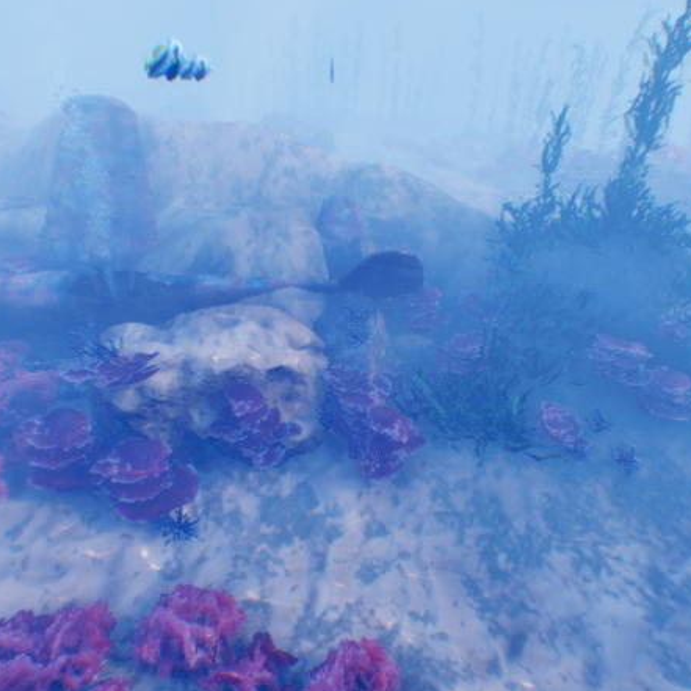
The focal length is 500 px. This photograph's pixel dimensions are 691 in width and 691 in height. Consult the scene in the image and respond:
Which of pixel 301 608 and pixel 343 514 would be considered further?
pixel 343 514

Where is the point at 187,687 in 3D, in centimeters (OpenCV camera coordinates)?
(-192, 422, 612)

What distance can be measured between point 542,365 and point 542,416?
1.61 m

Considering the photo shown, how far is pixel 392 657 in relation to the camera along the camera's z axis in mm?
6707

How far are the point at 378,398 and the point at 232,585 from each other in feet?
13.8

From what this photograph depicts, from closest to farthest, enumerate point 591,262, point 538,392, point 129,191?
point 538,392
point 591,262
point 129,191

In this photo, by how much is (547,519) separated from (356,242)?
7.51 m

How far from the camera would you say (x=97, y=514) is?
8692 mm

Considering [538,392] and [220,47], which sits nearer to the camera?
[538,392]

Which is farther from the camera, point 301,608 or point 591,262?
point 591,262

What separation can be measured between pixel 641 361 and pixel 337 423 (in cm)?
654

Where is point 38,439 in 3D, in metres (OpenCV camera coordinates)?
(-5.00, 1.58, 8.62)

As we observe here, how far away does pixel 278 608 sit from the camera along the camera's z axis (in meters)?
7.44

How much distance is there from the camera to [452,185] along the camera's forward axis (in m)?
22.0

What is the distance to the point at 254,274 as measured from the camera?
1153 centimetres

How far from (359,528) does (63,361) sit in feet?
25.4

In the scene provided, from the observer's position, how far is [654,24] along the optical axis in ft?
242

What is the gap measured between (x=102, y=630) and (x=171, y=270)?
801 cm

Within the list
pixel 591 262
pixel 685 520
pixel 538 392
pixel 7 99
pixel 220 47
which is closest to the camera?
pixel 685 520

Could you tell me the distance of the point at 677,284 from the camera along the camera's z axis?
10879mm

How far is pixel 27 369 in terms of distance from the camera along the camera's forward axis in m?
11.5

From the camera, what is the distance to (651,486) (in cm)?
858

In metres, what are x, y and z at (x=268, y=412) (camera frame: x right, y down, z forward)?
(-1.35, 1.26, 9.22)
